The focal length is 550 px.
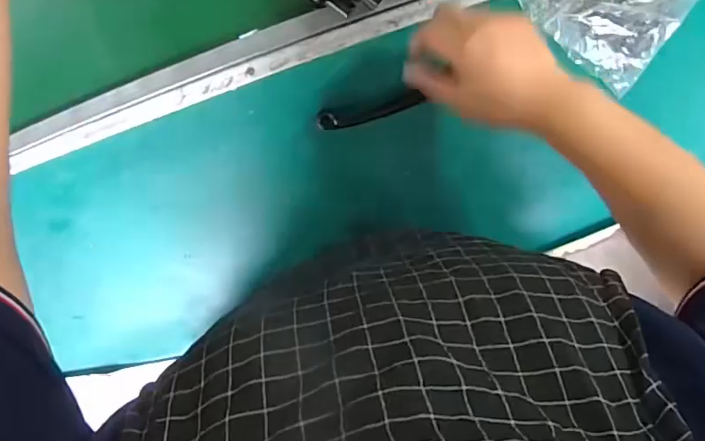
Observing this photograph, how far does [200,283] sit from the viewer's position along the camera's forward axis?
56.1 cm

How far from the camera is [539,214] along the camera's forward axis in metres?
0.524

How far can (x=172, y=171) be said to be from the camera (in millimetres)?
504

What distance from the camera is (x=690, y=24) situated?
45.2 cm

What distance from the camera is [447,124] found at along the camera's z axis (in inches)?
19.29

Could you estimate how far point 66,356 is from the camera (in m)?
0.613

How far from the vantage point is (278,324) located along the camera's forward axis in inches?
9.56

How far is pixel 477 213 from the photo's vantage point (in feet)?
1.720

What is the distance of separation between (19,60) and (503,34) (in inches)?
17.05

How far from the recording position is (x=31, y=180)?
499 millimetres

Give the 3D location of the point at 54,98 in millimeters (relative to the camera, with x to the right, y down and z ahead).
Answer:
(-285, -108, 459)

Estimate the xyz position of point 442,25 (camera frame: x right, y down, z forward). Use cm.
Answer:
(6.5, -13.6, 36.6)

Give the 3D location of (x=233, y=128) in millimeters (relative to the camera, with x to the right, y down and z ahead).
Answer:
(-109, -83, 486)
